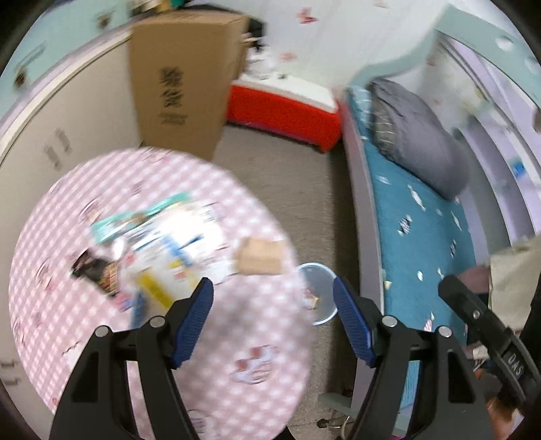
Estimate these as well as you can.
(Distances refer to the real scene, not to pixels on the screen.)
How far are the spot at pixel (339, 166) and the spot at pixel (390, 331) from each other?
~1571 mm.
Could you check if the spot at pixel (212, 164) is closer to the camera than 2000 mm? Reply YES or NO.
YES.
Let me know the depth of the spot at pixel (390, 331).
~67 mm.
